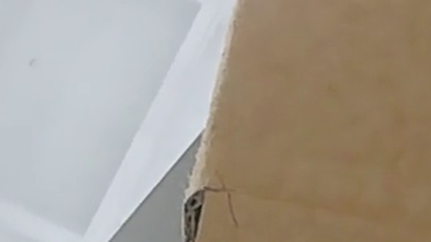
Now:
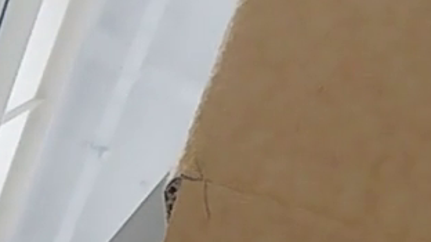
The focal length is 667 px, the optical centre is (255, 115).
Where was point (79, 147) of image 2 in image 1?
out of view
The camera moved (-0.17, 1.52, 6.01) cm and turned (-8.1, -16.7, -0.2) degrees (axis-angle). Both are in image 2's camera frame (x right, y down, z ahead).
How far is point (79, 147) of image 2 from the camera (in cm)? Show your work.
Same point in image 1: out of view, so can't triangulate
Depth ~ 337.2 cm
